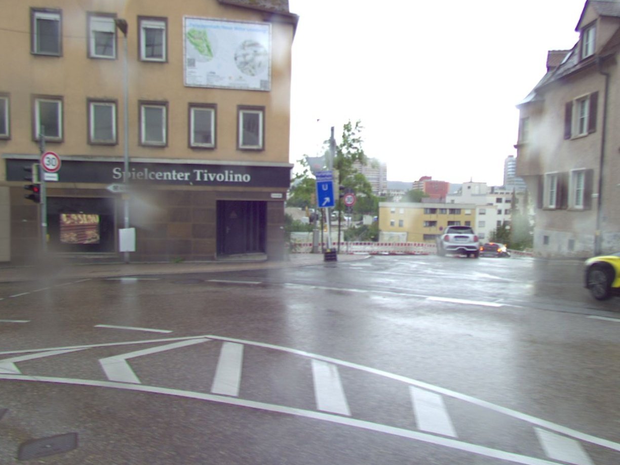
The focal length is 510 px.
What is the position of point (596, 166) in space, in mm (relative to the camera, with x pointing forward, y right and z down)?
(20767, 12092, -2690)

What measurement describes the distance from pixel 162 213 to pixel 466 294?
1252 centimetres

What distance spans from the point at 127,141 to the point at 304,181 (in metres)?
16.5

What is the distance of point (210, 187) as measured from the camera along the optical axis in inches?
757

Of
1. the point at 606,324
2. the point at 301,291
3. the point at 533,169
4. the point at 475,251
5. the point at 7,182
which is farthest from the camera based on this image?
the point at 533,169

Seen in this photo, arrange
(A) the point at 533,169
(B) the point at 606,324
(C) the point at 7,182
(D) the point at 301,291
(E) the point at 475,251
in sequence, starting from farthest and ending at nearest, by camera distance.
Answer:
(A) the point at 533,169 > (E) the point at 475,251 > (C) the point at 7,182 > (D) the point at 301,291 > (B) the point at 606,324

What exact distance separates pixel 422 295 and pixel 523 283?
326 centimetres

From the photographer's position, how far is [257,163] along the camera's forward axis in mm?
19289

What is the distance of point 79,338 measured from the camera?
18.7 metres

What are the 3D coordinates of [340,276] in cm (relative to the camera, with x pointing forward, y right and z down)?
(1363, 83, 115)

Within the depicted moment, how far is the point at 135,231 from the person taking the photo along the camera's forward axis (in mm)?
18937

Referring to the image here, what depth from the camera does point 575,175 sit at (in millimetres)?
22743

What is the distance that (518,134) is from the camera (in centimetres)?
2690

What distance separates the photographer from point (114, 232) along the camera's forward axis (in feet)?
62.3

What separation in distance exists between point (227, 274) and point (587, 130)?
1670cm

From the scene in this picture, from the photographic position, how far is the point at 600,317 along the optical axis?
7697 mm

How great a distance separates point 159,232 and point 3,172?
560cm

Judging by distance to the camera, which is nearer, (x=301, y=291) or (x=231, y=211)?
(x=301, y=291)

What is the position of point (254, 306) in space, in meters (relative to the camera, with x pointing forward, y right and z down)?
(9.42, -1.02, 1.34)

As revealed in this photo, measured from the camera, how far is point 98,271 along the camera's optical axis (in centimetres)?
1685

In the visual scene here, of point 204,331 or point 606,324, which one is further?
point 204,331

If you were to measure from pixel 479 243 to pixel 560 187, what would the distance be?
5779 millimetres

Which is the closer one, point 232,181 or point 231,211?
point 232,181
